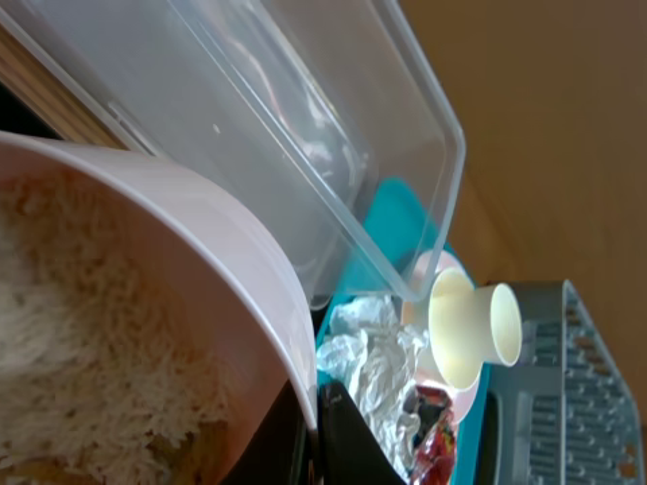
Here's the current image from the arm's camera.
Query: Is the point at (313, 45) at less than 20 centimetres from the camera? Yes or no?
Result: no
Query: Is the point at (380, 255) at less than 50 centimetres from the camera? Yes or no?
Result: yes
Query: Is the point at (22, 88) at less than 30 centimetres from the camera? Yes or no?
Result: yes
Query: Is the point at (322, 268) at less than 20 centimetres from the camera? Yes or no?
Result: no
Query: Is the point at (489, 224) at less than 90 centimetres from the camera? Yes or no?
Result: yes
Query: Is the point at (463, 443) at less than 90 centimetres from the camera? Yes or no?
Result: yes
